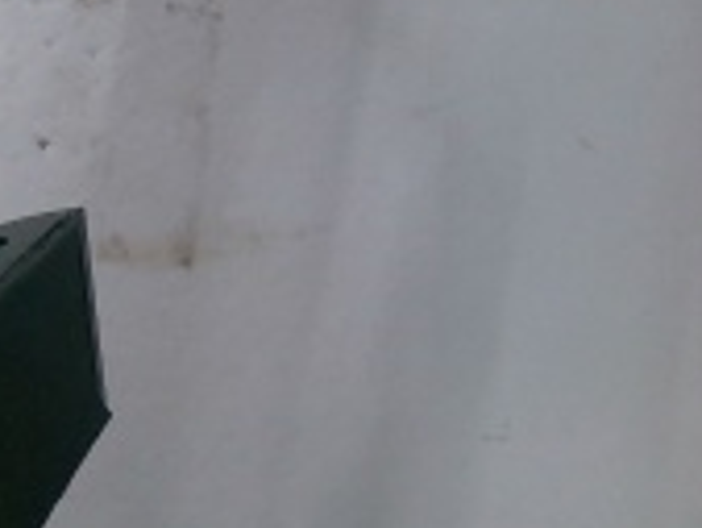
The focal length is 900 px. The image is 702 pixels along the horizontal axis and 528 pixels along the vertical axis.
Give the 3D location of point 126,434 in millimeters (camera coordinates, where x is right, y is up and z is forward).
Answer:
(-53, -40, 215)

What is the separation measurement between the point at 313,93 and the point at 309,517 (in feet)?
0.34

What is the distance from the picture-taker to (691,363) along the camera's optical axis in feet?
0.72

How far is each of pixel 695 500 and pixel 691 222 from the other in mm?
68

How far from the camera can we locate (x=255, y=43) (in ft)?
0.74

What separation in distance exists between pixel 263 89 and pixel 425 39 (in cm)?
4.3

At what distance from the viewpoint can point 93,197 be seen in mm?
221

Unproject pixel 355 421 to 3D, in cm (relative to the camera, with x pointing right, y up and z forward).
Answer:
(0.1, -3.8, 21.6)

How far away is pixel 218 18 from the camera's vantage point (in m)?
0.23

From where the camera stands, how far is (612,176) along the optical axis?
22.3 cm

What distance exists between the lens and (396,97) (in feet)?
0.74

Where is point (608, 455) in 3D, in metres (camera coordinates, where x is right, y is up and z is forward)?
(0.062, -0.046, 0.216)

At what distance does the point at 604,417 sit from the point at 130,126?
136 millimetres

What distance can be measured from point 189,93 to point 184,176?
21mm

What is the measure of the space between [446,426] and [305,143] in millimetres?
77

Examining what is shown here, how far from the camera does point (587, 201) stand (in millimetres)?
223

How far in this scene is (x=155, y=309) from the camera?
219 millimetres

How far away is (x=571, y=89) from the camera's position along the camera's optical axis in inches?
8.88
